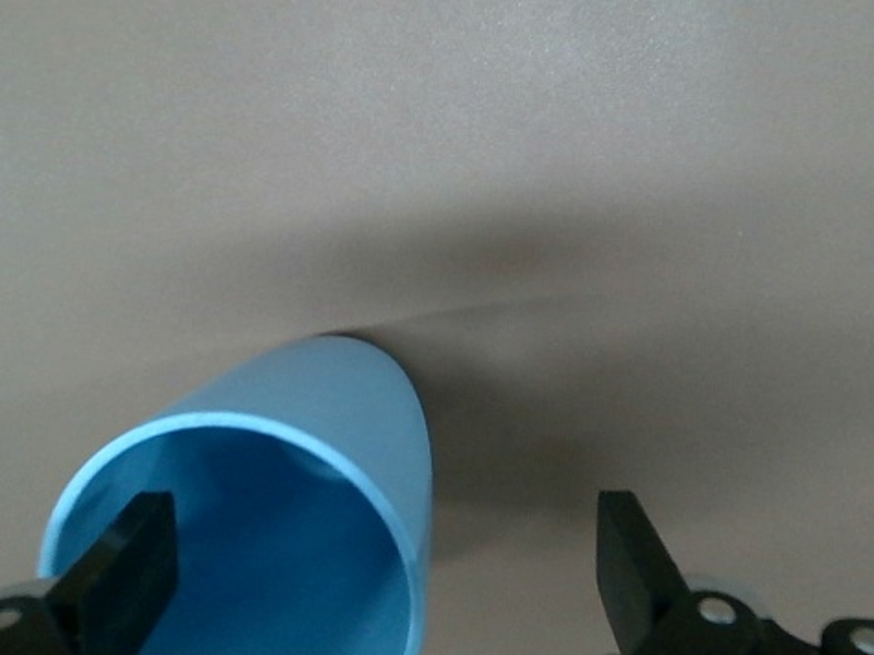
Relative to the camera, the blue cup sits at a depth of 24.6 cm.
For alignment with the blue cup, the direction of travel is left.
